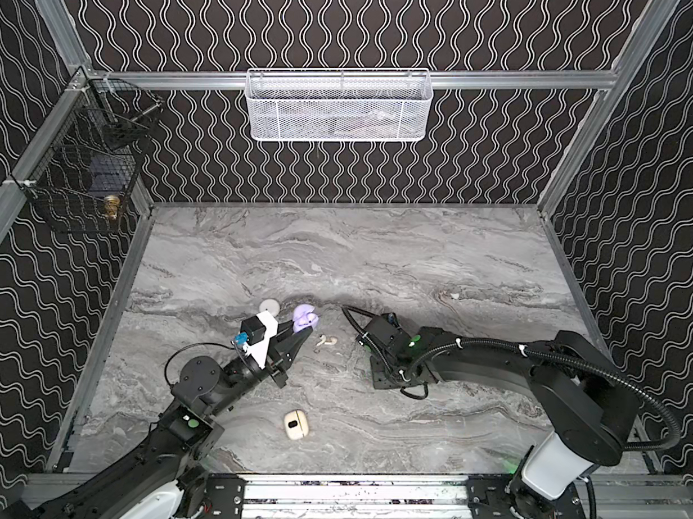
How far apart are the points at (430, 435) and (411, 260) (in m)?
0.435
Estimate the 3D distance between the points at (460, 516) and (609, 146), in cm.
87.6
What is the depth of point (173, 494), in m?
0.621
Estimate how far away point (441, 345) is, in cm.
62.9
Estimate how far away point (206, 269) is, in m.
1.086
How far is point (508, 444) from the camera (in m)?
0.823
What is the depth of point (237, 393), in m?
0.657
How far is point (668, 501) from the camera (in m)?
0.767
